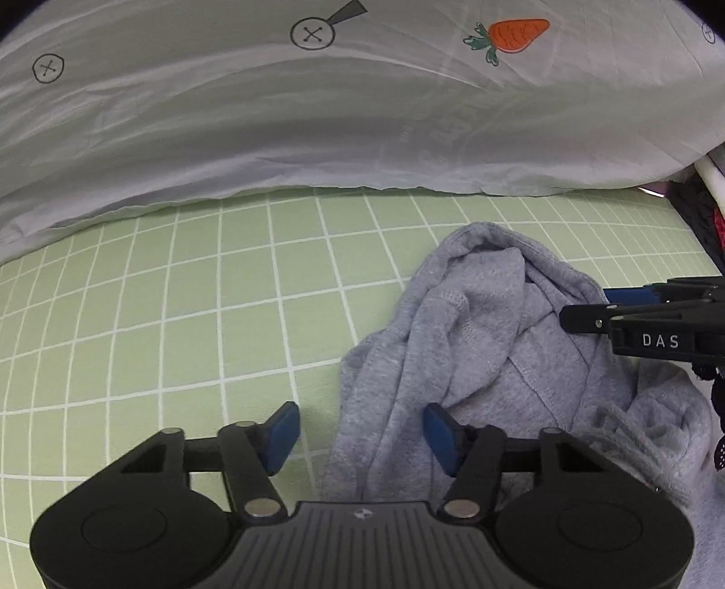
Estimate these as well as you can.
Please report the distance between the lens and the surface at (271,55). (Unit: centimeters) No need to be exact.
The depth is 16 centimeters.
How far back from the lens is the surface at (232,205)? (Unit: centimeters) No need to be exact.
Maybe 24 centimeters.
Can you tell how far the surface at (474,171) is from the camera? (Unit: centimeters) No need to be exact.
27 centimeters, roughly.
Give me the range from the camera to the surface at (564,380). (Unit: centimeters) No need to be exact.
The depth is 17 centimeters.
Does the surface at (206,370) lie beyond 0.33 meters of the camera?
No
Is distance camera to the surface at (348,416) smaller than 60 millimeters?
No
